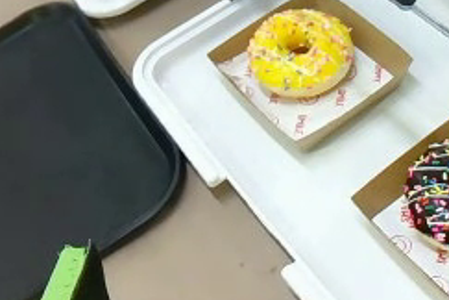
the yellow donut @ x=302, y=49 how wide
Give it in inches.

3.4 in

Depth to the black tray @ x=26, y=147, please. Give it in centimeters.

59.3 cm

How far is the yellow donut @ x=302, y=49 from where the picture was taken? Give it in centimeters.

56.5 cm

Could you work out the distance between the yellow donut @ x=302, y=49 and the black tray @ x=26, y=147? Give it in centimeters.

27.8 cm

